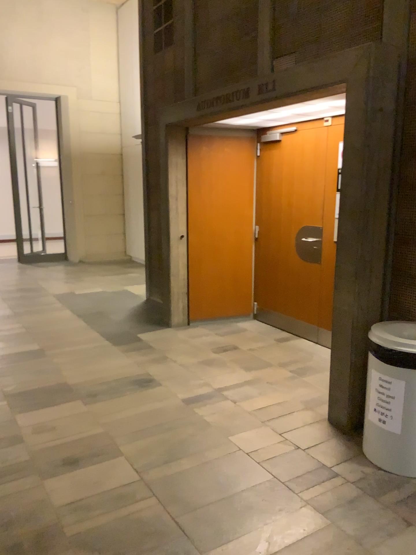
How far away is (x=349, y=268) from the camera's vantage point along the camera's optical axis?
9.16 ft

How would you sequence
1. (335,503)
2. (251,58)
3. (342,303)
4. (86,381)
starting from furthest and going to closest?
(251,58) → (86,381) → (342,303) → (335,503)

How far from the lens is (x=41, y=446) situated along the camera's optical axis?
2.68 metres

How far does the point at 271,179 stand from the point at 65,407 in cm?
307

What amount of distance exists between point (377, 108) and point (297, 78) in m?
0.66

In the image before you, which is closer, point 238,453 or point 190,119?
point 238,453

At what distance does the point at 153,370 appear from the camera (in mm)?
3822

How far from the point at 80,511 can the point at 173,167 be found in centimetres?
341

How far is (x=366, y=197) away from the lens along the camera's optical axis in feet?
8.93

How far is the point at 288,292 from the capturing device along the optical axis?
485 cm

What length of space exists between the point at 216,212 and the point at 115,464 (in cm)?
304

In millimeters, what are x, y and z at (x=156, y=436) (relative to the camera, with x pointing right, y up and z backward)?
(-311, -999, -2812)

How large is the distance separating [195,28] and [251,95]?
1.75m

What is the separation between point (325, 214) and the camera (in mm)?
4281

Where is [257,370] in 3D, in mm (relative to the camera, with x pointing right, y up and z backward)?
(422, -826, -3848)

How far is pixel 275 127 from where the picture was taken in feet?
15.1

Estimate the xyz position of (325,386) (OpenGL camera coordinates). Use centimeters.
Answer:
(90, -87, -352)

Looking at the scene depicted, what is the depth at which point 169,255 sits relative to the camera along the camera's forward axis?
16.2ft

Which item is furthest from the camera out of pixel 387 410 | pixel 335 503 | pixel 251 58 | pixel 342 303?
pixel 251 58

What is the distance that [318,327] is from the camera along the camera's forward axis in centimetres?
446

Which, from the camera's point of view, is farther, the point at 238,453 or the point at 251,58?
the point at 251,58

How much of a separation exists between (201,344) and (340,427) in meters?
1.81

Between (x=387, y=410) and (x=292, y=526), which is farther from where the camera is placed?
(x=387, y=410)
